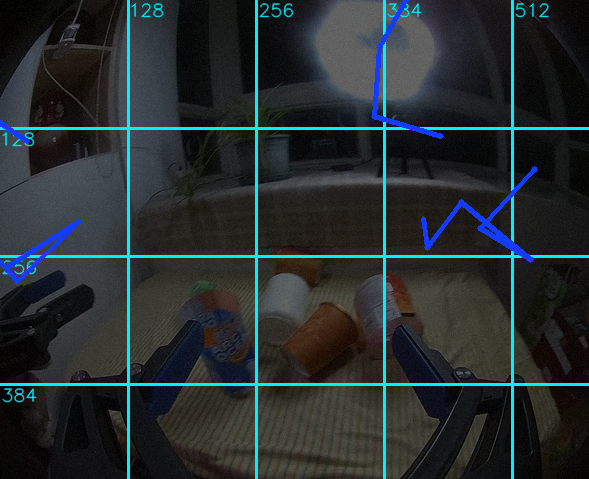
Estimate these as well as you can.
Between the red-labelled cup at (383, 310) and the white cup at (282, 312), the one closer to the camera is the red-labelled cup.
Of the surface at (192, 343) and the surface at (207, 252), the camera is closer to the surface at (192, 343).
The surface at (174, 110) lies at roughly 65 cm from the camera.
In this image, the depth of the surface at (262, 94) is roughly 98 cm.
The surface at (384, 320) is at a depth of 24 cm.
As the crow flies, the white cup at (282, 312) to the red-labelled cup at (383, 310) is 13 cm.
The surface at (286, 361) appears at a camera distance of 29 cm.
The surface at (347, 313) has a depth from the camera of 27 cm.
